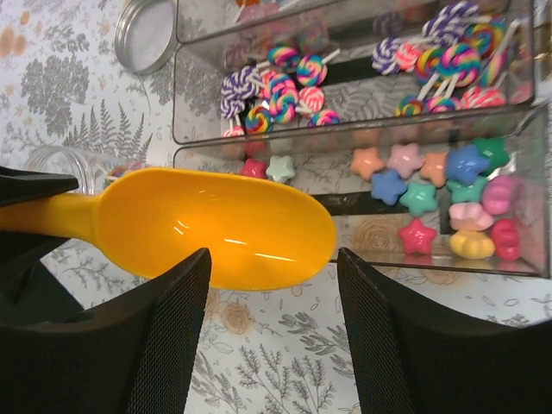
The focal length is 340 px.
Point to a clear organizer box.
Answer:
(539, 155)

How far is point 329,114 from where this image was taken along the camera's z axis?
253 millimetres

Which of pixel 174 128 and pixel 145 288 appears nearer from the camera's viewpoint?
pixel 145 288

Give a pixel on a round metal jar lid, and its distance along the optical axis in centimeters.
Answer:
[147, 30], 36.4 centimeters

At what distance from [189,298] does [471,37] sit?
0.750 ft

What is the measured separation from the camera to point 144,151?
1.173ft

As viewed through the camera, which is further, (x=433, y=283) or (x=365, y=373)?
(x=433, y=283)

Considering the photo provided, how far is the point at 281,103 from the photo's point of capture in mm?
266

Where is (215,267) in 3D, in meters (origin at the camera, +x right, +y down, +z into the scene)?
(-0.032, 0.030, 0.176)

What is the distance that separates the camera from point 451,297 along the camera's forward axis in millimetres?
222

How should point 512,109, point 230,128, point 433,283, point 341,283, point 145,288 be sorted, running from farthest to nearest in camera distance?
point 230,128, point 433,283, point 512,109, point 341,283, point 145,288

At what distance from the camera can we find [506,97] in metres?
0.192

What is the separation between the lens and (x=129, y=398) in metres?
0.070

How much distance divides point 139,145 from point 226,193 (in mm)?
232

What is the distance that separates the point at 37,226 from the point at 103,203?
37 millimetres

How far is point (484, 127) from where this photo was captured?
18.7 centimetres

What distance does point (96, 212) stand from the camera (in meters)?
0.164

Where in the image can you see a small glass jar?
[60, 164]

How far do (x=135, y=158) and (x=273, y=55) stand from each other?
0.191 m

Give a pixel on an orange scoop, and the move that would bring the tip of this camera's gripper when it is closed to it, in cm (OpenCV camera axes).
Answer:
(216, 228), offset (-3.1, -0.9, 3.4)

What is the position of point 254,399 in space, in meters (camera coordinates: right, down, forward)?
(-0.019, 0.160, 0.285)
